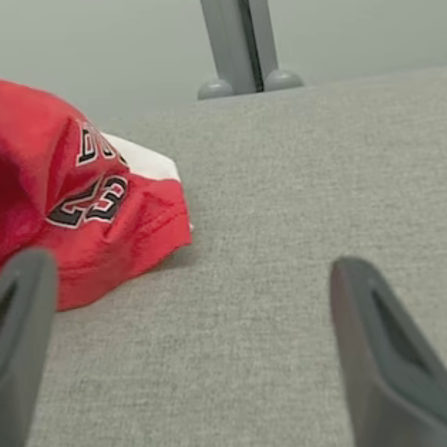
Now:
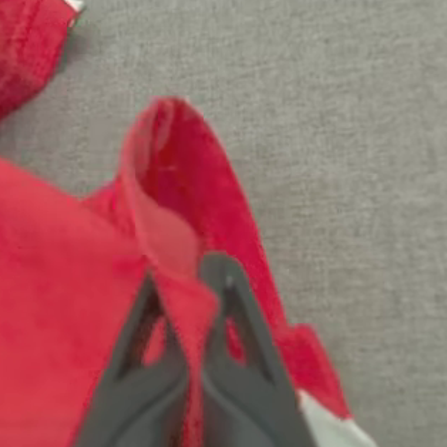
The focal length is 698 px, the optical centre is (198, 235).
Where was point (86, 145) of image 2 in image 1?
[174, 307]
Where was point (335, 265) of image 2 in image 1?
hidden
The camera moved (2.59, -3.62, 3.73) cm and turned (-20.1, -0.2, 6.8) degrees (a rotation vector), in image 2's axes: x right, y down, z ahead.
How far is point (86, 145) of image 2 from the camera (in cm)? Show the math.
In image 1: (174, 307)
Lens distortion: small
With the camera's turn undone = (174, 307) rotated by (20.1, 0.2, -6.8) degrees = (170, 61)
Disparity in x = 170 - 86 = 84 px
Pixels from centre = 170 - 198 = -28 px
Depth = (focal length * move right - pixels from centre * move ahead) / disparity = (698 * 2.59 - (-28) * 3.73) / 84 = (1807.82 - (-104.44)) / 84 = 1912.26 / 84 = 22.8 cm
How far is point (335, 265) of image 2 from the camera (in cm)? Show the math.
In image 1: hidden, so can't triangulate
Depth by eye ~ 17.8 cm
